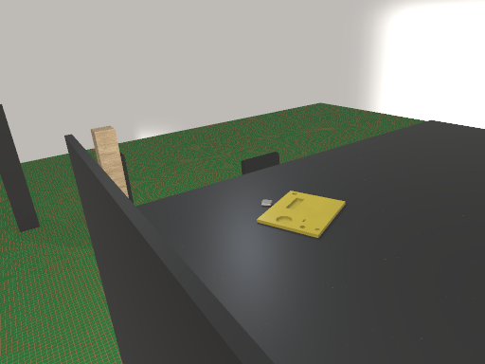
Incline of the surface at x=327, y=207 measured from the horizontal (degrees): 0
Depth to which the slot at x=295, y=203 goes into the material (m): 0.008
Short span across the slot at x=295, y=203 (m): 0.026
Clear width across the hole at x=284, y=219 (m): 0.045
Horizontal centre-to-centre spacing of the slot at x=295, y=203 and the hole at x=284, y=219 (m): 0.106
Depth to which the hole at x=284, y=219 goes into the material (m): 0.008
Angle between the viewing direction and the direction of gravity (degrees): 67
